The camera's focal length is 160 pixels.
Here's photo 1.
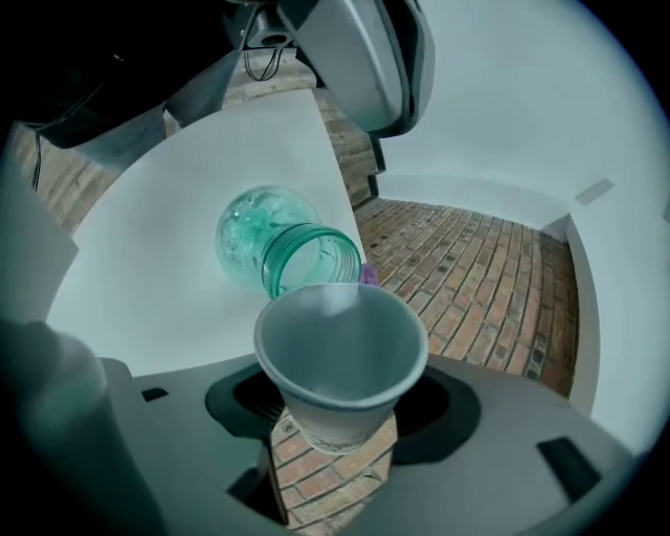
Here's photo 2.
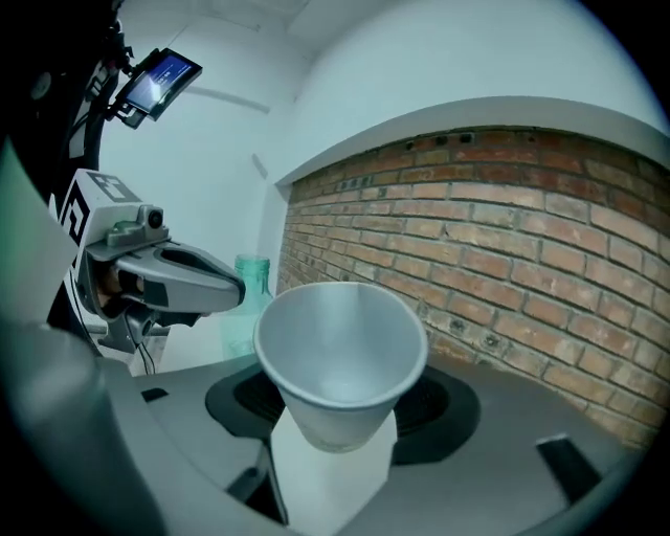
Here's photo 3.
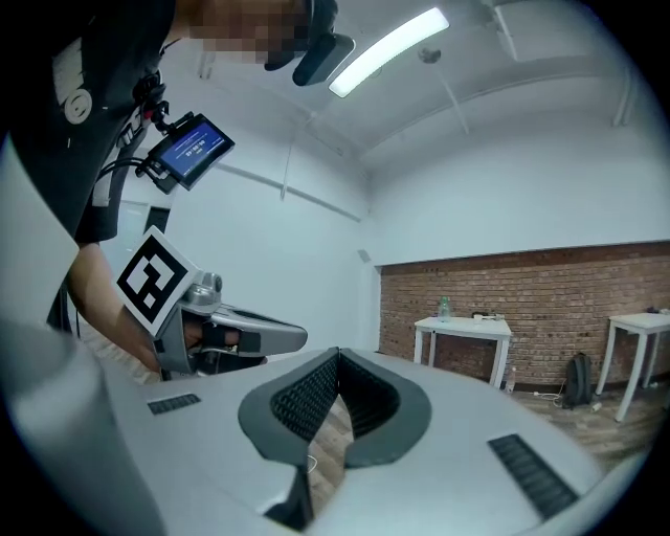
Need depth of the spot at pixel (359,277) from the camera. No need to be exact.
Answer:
92 inches
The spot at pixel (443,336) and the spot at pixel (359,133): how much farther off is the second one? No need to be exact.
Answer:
13 inches
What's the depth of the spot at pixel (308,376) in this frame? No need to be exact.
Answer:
3 inches
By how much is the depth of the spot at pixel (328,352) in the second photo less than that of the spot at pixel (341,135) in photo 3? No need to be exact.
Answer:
72 inches
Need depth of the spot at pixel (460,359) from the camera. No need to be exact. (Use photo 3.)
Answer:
55 inches
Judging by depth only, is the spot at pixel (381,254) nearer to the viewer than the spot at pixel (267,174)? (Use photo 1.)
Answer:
No
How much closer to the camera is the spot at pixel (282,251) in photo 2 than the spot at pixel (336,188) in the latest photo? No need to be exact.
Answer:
32 inches
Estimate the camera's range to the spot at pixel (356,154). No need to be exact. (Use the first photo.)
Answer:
45 inches
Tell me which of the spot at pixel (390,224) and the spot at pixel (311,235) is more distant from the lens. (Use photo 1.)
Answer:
The spot at pixel (390,224)
